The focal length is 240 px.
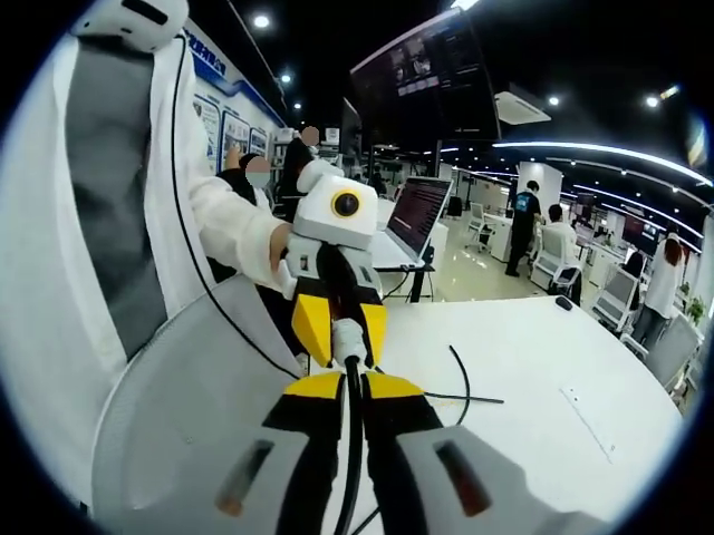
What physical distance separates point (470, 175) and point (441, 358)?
595.4 cm

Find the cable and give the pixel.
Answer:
[355,435]

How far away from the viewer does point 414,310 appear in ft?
2.25

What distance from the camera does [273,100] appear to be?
302.5 centimetres

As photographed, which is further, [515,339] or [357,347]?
[515,339]

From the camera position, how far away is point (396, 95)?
589 mm

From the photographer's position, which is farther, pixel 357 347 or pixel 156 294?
pixel 156 294

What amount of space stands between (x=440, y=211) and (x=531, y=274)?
3.25 metres

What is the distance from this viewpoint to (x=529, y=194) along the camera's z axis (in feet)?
8.60

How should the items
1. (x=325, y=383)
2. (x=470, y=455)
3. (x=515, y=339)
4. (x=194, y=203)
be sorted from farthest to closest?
(x=515, y=339) → (x=194, y=203) → (x=325, y=383) → (x=470, y=455)

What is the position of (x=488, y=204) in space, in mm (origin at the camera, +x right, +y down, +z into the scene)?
(3264, -1601, 5064)

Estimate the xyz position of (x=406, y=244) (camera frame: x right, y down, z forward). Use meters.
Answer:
(0.151, -0.073, 0.704)

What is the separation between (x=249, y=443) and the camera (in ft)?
0.16

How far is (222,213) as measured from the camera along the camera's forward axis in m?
0.30

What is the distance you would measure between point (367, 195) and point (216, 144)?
102.54 inches

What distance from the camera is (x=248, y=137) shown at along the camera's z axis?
2.65 metres

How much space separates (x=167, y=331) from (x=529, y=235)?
382.4 centimetres

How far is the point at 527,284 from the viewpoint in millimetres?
2774
